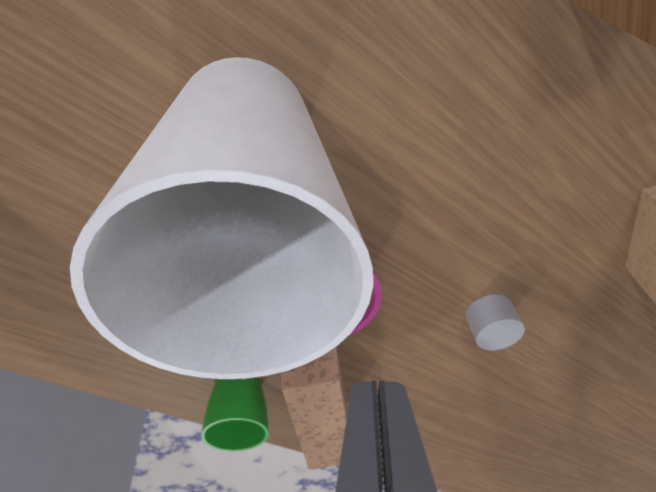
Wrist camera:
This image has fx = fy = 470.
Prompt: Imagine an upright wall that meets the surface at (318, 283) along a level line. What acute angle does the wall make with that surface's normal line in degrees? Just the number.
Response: 83

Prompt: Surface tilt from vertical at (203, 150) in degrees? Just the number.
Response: 6

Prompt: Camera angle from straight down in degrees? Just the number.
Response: 41

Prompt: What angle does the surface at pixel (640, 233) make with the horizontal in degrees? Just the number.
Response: 90

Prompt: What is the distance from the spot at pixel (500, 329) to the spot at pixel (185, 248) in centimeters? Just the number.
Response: 21

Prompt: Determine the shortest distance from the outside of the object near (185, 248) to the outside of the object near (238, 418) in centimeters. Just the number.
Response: 16

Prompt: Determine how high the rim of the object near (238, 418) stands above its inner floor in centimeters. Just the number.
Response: 3

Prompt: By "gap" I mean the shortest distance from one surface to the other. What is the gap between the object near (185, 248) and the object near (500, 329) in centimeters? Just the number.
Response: 16

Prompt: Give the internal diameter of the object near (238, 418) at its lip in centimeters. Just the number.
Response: 4

